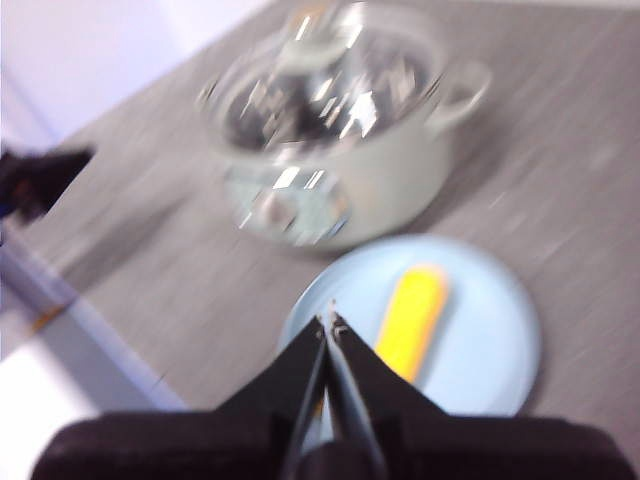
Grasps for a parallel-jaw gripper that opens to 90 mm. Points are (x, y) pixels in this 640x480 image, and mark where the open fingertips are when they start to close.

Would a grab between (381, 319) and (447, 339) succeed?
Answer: Yes

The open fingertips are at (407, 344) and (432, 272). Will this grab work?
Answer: No

